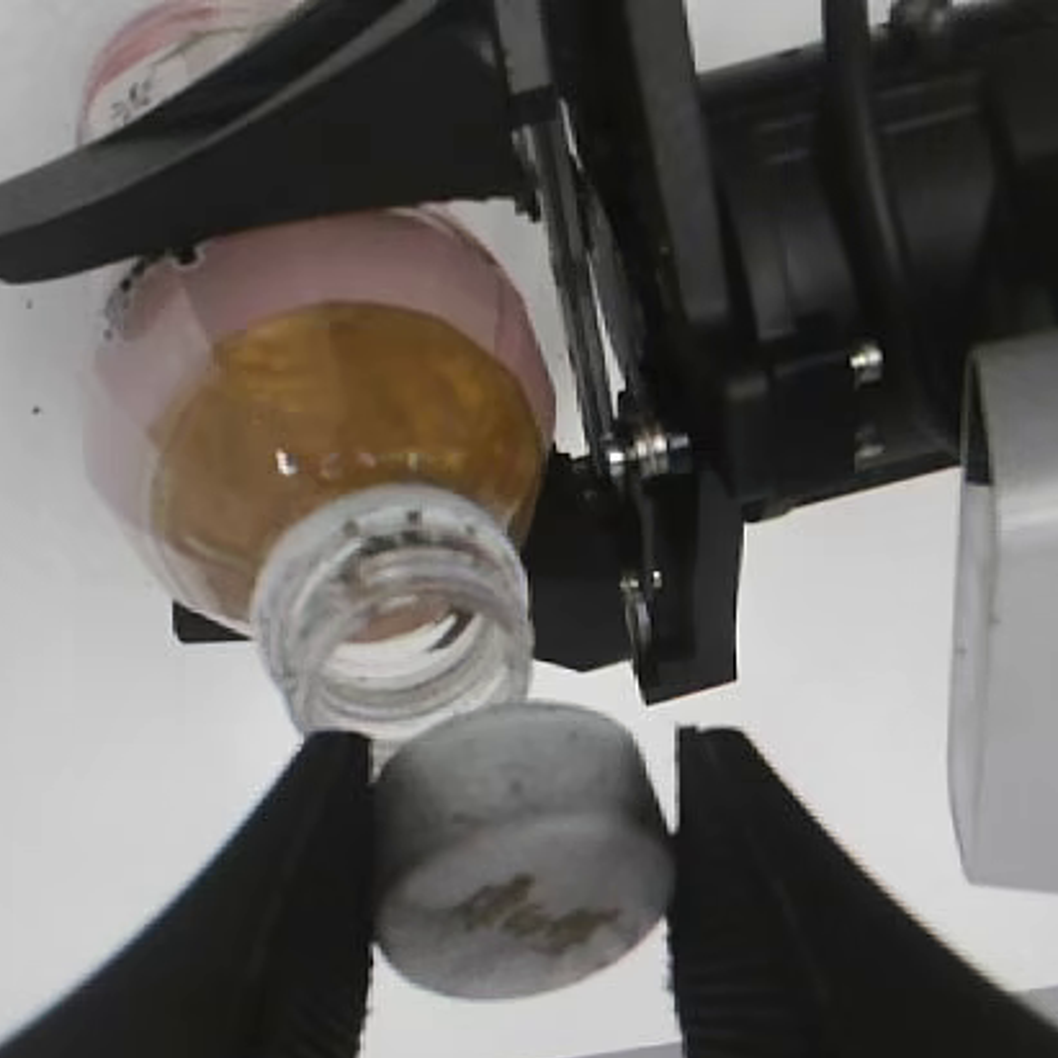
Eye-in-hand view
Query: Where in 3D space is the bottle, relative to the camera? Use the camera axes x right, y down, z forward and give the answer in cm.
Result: -2.1, -1.4, 13.6
